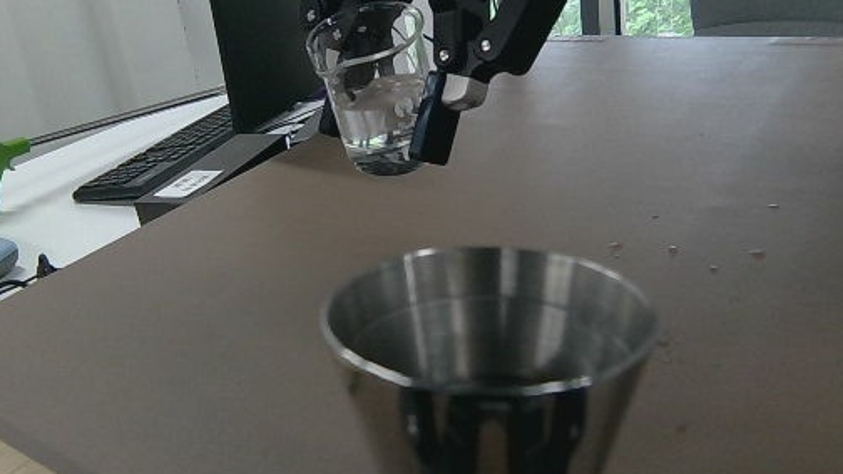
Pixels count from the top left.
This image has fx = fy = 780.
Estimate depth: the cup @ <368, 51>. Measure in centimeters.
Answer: That's 32.2 cm.
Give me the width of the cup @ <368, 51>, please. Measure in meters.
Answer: About 0.043 m.
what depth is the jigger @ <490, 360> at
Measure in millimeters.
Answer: Somewhere near 193 mm.
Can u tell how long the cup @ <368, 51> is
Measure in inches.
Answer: It measures roughly 2.8 in.
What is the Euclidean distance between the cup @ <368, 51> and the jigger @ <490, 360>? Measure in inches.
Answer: Straight line: 6.5 in.
